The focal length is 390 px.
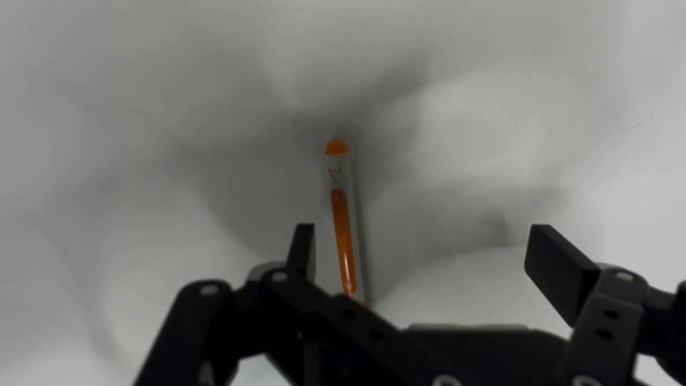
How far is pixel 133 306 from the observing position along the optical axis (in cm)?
19.7

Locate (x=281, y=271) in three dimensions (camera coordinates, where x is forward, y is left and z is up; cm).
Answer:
(11.8, 1.9, -2.3)

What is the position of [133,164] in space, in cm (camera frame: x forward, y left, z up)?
(18.0, 9.7, 1.4)

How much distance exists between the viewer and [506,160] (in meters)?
0.191

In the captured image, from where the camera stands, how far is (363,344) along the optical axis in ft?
0.267

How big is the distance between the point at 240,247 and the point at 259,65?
87 mm

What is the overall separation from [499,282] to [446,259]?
32 millimetres

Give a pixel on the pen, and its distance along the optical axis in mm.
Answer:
(343, 236), 185 mm

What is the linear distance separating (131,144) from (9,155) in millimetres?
53

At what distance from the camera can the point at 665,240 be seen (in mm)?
206

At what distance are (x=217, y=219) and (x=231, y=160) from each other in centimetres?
2.9

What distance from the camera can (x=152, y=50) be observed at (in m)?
0.169

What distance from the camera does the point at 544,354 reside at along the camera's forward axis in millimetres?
88

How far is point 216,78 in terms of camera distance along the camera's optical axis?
0.568 feet

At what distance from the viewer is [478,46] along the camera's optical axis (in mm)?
177
